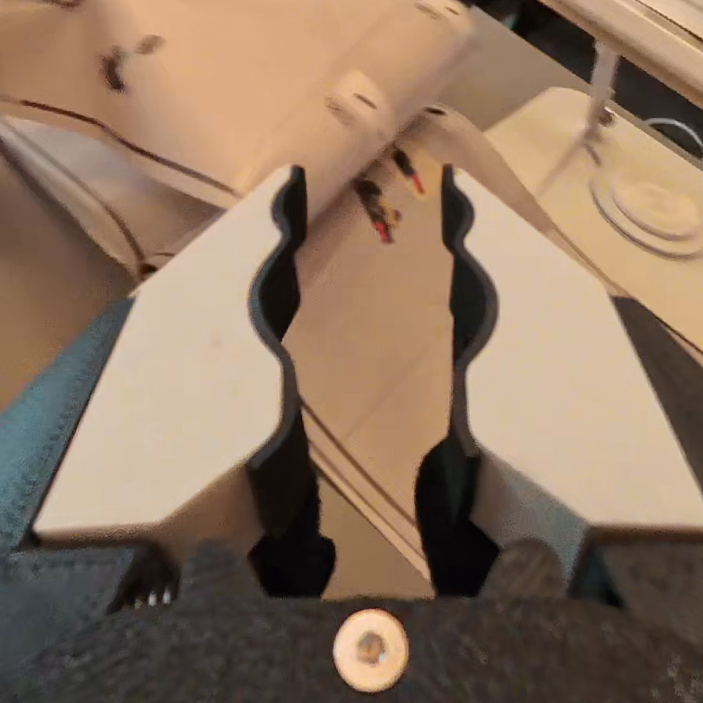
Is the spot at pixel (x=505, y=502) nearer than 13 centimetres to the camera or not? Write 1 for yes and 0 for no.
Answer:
1
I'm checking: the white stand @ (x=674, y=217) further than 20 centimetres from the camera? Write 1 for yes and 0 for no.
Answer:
1
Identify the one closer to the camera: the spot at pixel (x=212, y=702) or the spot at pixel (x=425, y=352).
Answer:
the spot at pixel (x=212, y=702)
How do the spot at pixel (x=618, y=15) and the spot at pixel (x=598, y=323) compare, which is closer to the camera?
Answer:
the spot at pixel (x=598, y=323)
